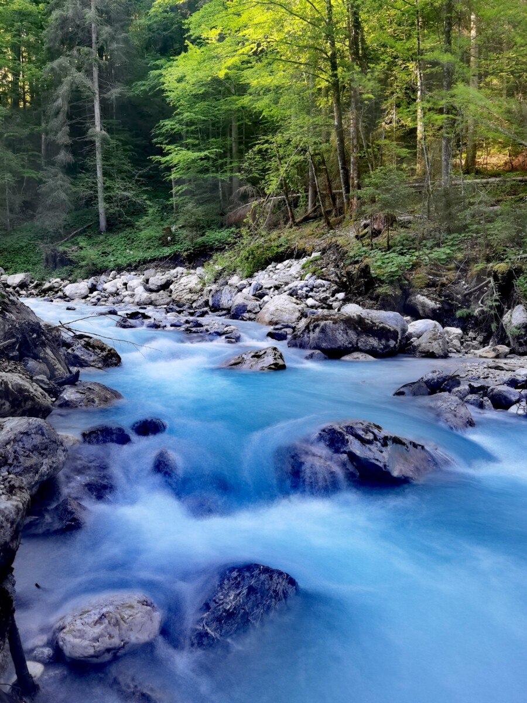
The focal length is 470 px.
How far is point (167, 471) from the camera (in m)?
4.246
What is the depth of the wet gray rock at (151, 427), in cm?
495.3
